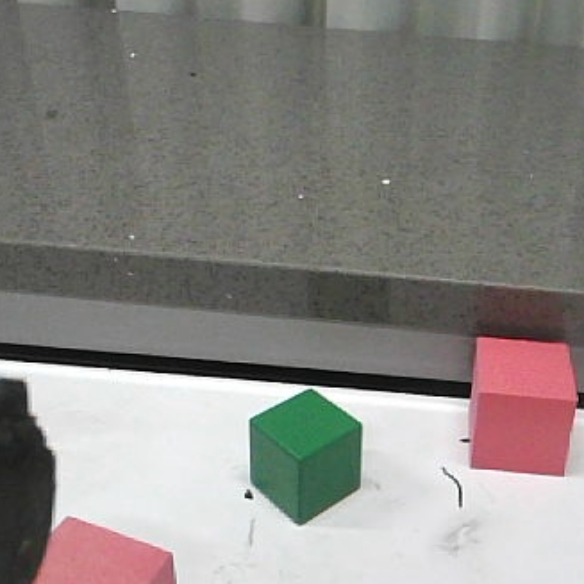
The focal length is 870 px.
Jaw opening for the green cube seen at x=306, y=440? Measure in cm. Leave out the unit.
7.4
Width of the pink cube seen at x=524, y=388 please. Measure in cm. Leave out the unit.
6.0
